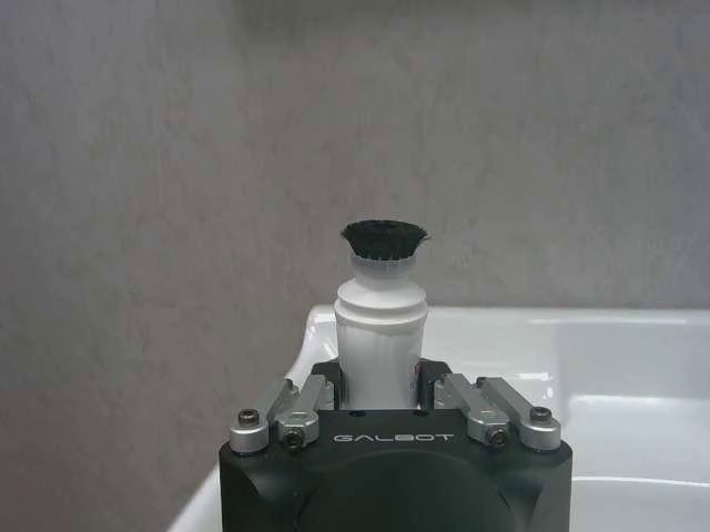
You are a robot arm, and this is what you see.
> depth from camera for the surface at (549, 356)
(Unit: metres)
approximately 0.353 metres
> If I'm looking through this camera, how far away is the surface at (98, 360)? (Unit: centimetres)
approximately 49.2 centimetres
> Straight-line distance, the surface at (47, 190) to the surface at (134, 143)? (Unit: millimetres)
approximately 119 millimetres
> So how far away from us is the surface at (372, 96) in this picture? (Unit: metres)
approximately 0.364 metres
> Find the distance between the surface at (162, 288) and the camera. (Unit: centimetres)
approximately 45.2 centimetres
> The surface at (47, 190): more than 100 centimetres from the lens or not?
no
